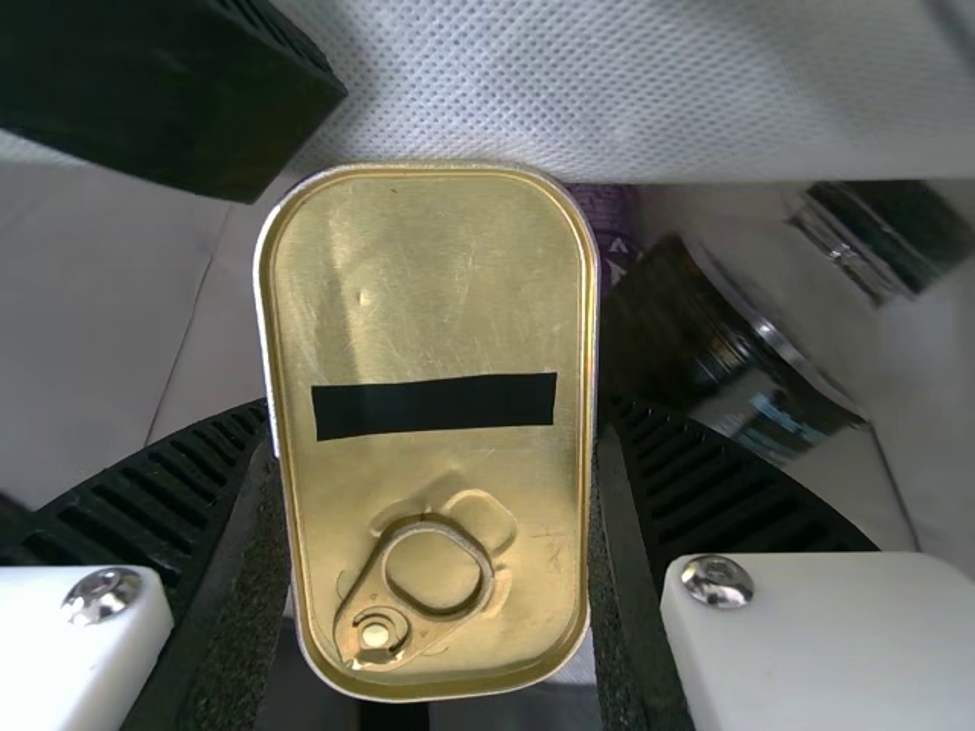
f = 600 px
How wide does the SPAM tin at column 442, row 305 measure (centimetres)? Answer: 5.4
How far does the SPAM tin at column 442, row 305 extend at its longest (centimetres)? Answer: 9.5
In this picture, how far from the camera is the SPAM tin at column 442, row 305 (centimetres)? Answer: 9.9
